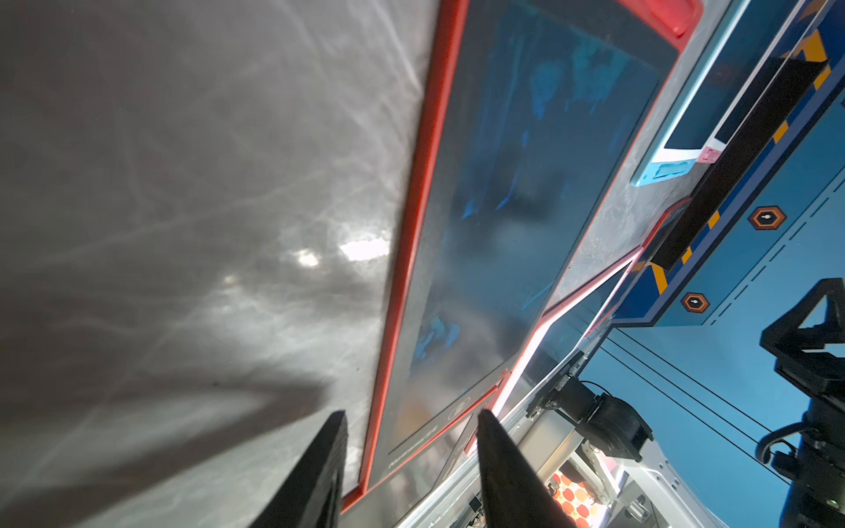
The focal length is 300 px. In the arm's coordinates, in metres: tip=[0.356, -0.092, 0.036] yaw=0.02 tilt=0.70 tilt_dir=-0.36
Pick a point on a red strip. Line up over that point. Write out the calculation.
Red strip: at (447, 35)
Going straight down, the gripper lands at: (378, 376)
Offset right in the image: about 0.023 m
Offset up in the image: about 0.095 m
Image right, in the arm's axes = (cos(yaw), sin(yaw)) = (cos(0.02), sin(0.02)) = (1.000, 0.020)
Image up, in the arm's axes = (-sin(yaw), cos(yaw)) = (-0.020, 1.000)
Move = offset right * image right + offset up * image up = 0.023 * (1.000, 0.020) + 0.095 * (-0.020, 1.000) = (0.021, 0.095) m
Goal = tip + move = (0.356, -0.092) + (0.021, 0.095) = (0.377, 0.003) m
Distance to move = sqrt(0.021^2 + 0.095^2) = 0.097 m
Lined up before the move (within 0.02 m)? 0.097 >= 0.02, so no
